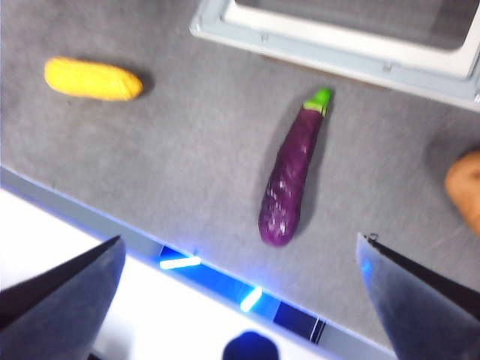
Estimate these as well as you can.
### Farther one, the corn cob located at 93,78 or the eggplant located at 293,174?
corn cob

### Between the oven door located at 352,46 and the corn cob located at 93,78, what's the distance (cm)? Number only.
28.9

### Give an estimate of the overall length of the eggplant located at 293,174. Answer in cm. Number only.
15.6

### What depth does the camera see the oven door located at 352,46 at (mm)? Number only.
315

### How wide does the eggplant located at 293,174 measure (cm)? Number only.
3.3

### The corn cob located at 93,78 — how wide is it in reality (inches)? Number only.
1.6

